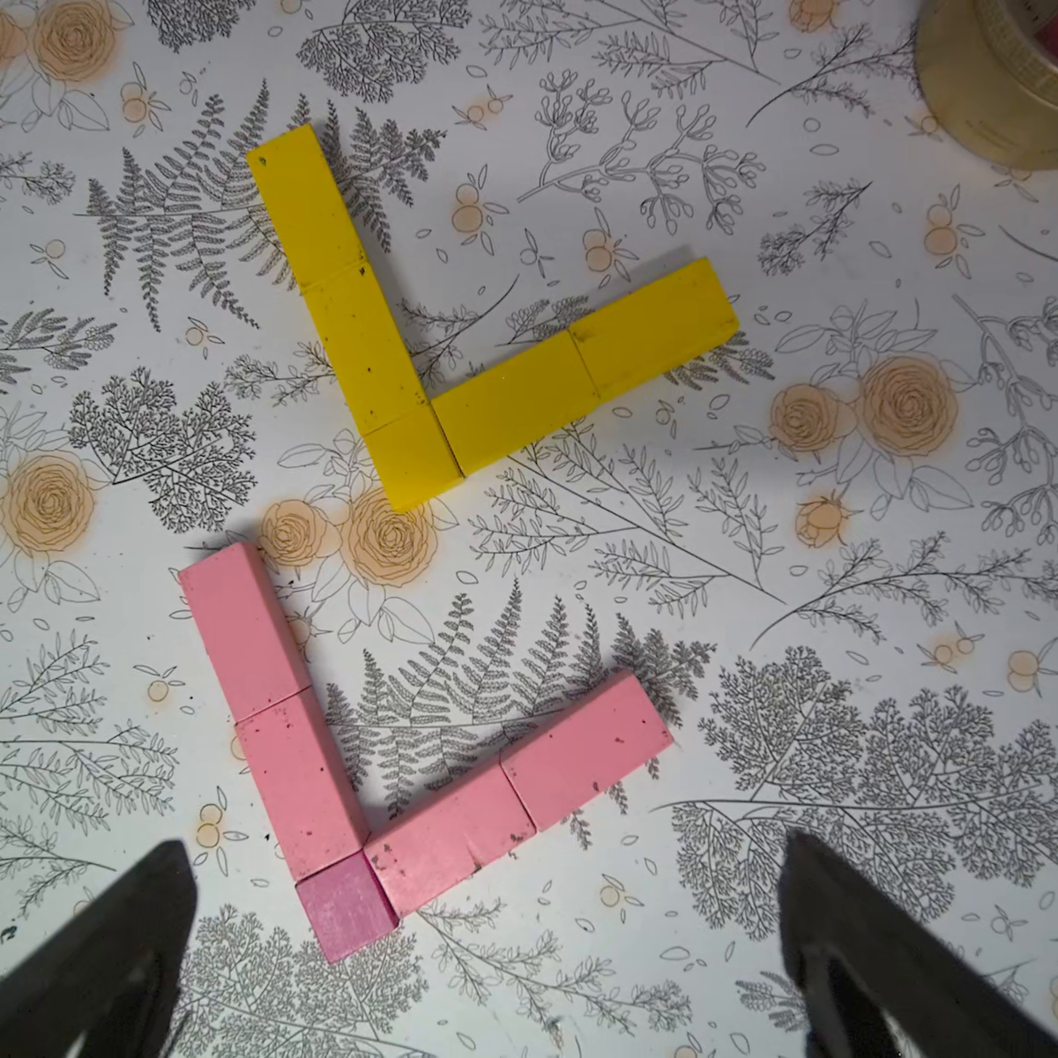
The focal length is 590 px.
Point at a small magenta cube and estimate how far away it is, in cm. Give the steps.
Pixel: (346, 905)
Edge pixels: (311, 925), (381, 889)
Span in pixels = sqrt((381 - 311)^2 + (925 - 889)^2) = 79 px
True span: about 3.0 cm
Distance = focal length * true span / span in pixels = 590 * 3.0 / 79 = 22.4 cm
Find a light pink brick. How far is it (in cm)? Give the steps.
Pixel: (451, 835)
Edge pixels: (379, 879), (517, 796)
Span in pixels = sqrt((517 - 379)^2 + (879 - 796)^2) = 161 px
True span: about 6.0 cm
Distance = focal length * true span / span in pixels = 590 * 6.0 / 161 = 22.0 cm
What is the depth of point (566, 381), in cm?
23.6
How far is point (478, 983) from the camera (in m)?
0.24
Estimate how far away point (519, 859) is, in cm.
23.9
